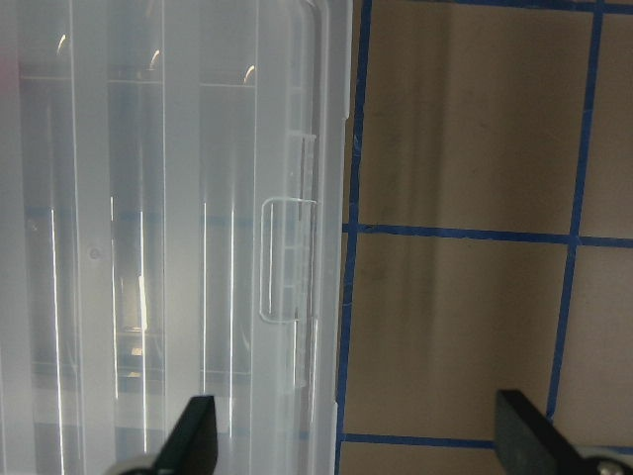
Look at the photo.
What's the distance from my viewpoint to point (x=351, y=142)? Estimated at 483 millimetres.
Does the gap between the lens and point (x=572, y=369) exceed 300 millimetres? Yes
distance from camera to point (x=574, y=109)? 479 millimetres, roughly.
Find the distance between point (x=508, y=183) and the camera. The depth is 489 millimetres.
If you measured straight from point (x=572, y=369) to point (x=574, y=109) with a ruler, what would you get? Roughly 285 millimetres in a straight line.
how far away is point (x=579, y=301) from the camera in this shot 504 millimetres.
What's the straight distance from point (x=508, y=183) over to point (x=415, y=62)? That's roughly 160 millimetres.
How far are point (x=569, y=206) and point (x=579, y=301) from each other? Roughly 106 millimetres in a straight line.
